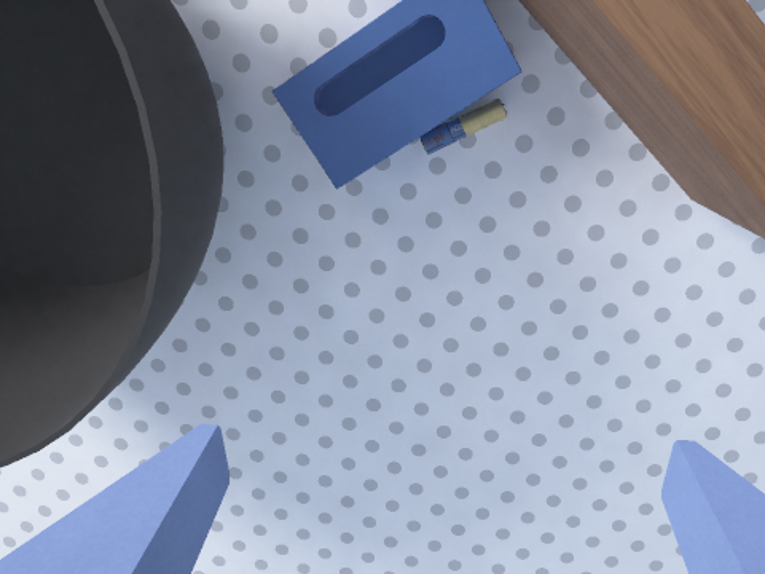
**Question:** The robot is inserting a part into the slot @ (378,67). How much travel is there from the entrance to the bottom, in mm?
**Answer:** 12

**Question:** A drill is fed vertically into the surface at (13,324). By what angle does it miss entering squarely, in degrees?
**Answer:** 68

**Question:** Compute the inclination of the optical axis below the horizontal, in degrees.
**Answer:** 69

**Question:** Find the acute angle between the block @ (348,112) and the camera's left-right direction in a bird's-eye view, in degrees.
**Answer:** 33

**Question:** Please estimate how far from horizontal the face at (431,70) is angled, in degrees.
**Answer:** 0

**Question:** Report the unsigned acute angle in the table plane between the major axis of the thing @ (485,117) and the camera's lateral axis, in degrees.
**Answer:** 27

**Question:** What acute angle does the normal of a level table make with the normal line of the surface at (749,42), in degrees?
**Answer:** 0

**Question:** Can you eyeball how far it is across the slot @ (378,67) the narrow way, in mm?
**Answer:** 14

